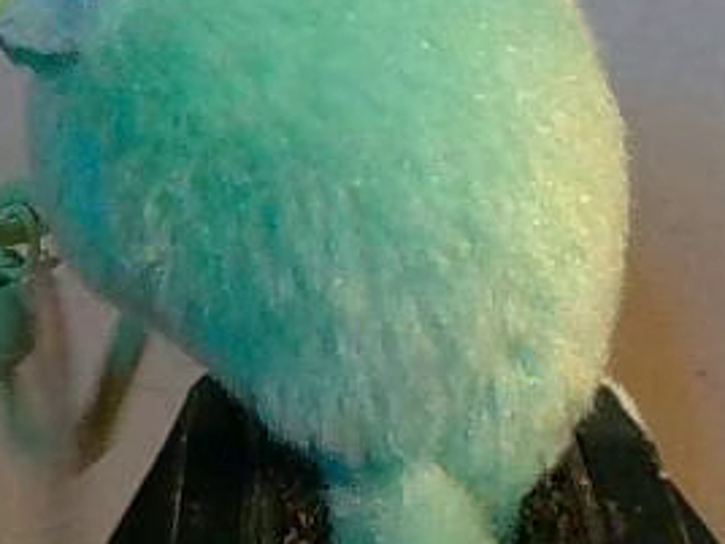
Question: In this image, is the point at (612, 282) over 14 centimeters away from the camera? Reply YES or NO.
Answer: NO.

Question: Estimate depth: the point at (90, 277).
Answer: ~8.3 centimeters.

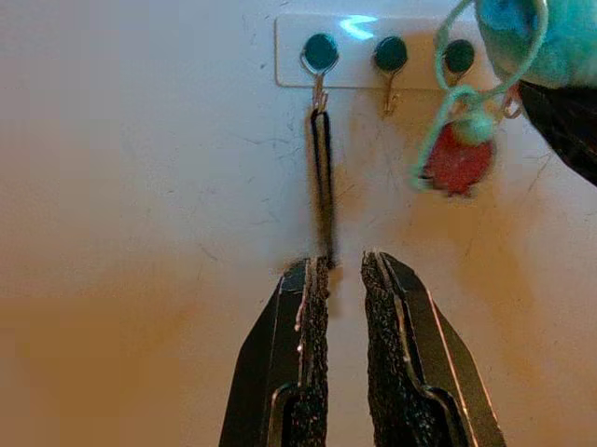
Question: In this image, is the hook rail located at (373, 55) over 30 centimeters away from the camera? Reply YES or NO.
Answer: NO.

Question: Estimate depth: the point at (229, 54).
Answer: ~21.4 centimeters.

